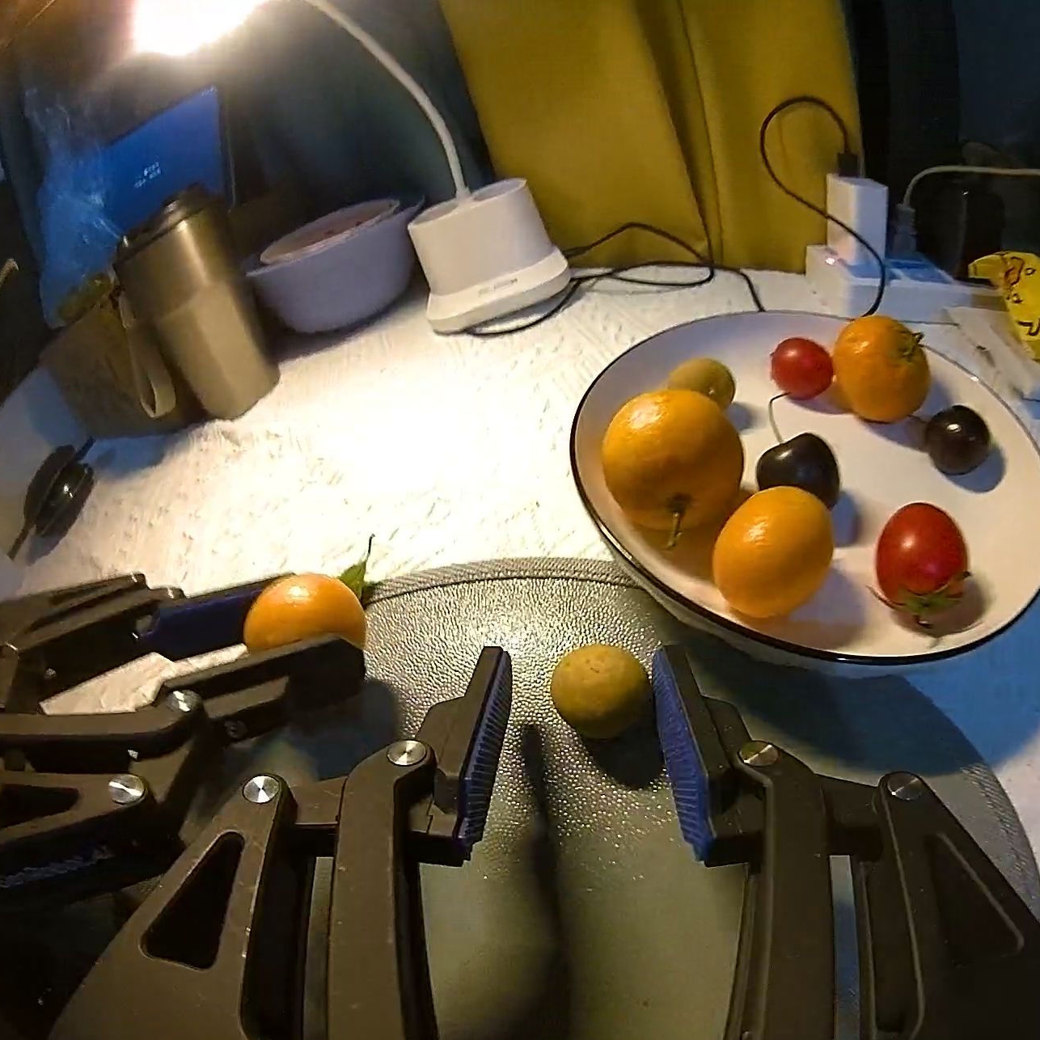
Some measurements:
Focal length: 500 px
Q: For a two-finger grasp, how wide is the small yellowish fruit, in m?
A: 0.024 m.
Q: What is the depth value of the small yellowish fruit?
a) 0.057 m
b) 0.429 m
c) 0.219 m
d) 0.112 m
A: d)
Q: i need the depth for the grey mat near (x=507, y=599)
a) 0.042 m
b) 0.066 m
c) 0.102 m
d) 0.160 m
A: d)
